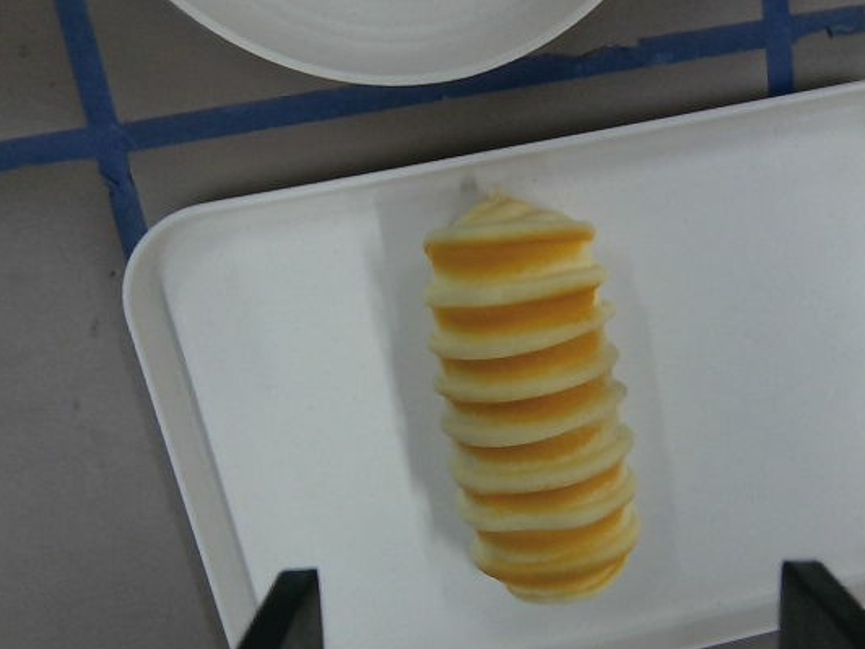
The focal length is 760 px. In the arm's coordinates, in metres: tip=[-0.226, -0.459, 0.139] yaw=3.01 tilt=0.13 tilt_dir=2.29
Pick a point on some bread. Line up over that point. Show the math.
Bread: pixel (527, 422)
Where the gripper would land: (496, 424)
Error right in the picture ≈ 0.011 m
Error up in the picture ≈ 0.000 m
Picture right, in the arm's axes = (cos(yaw), sin(yaw)) = (cos(3.01), sin(3.01)) = (-0.991, 0.131)
Picture up, in the arm's axes = (-sin(yaw), cos(yaw)) = (-0.131, -0.991)
Move = error right · picture right + error up · picture up = 0.011 · (-0.991, 0.131) + 0.000 · (-0.131, -0.991) = (-0.011, 0.001) m
Target = tip + move = (-0.226, -0.459) + (-0.011, 0.001) = (-0.237, -0.458) m
Distance to move = √((-0.011)² + 0.001²) = 0.011 m
Lined up before moving (within 0.02 m)? 0.011 < 0.02, so yes
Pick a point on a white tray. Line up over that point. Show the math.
White tray: pixel (778, 326)
Where the gripper would land: (496, 424)
Error right in the picture ≈ 0.117 m
Error up in the picture ≈ 0.020 m
Picture right, in the arm's axes = (cos(yaw), sin(yaw)) = (cos(3.01), sin(3.01)) = (-0.991, 0.131)
Picture up, in the arm's axes = (-sin(yaw), cos(yaw)) = (-0.131, -0.991)
Move = error right · picture right + error up · picture up = 0.117 · (-0.991, 0.131) + 0.020 · (-0.131, -0.991) = (-0.119, -0.004) m
Target = tip + move = (-0.226, -0.459) + (-0.119, -0.004) = (-0.345, -0.463) m
Distance to move = √((-0.119)² + (-0.004)²) = 0.119 m
Lined up before moving (within 0.02 m)? 0.119 ≥ 0.02, so no
